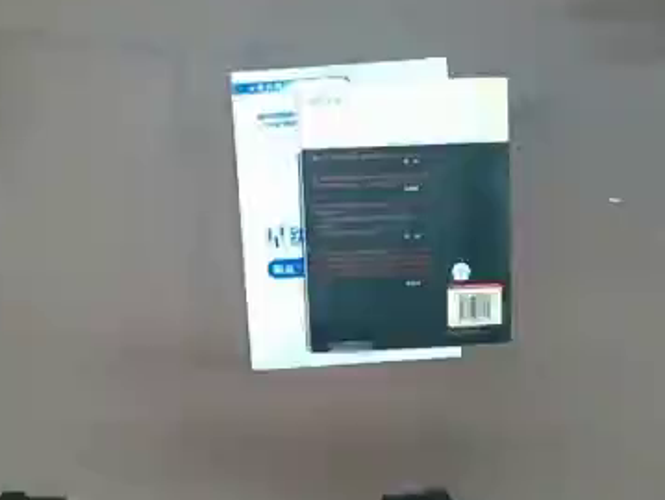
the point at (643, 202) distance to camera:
0.636 m.
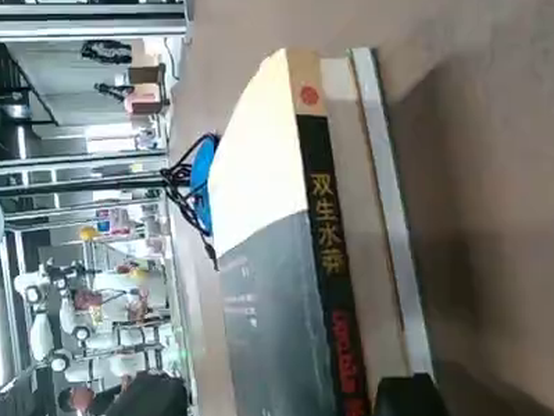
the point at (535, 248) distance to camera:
0.136 m.
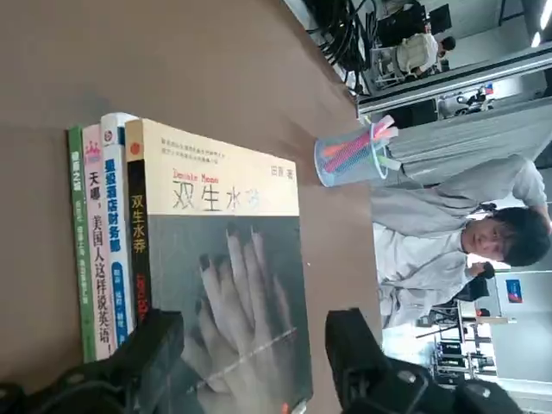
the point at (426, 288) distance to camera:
1.188 m.
